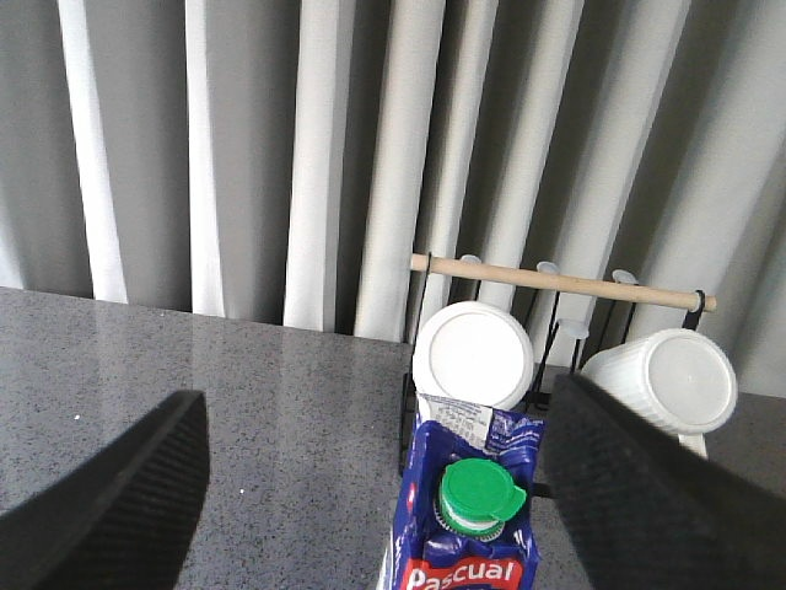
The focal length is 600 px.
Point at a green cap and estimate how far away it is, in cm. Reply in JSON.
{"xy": [482, 498], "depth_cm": 24.7}
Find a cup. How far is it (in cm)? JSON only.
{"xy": [672, 375], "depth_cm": 42.9}
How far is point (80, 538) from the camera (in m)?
0.066
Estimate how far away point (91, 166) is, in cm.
62.2
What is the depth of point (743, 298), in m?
0.647
